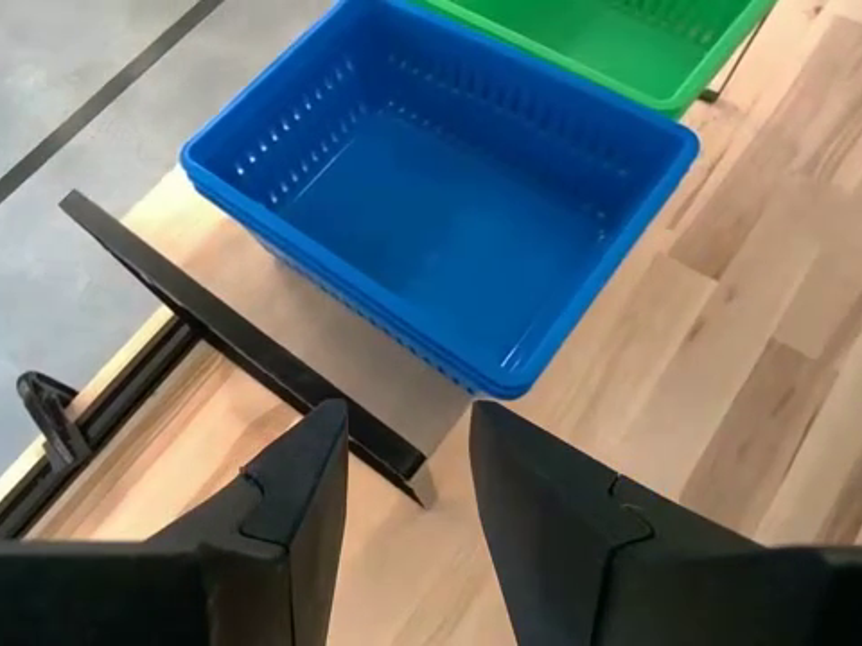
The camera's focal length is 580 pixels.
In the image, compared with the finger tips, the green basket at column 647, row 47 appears higher.
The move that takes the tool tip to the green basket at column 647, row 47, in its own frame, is 0.138m right, 0.091m up and 0.242m forward.
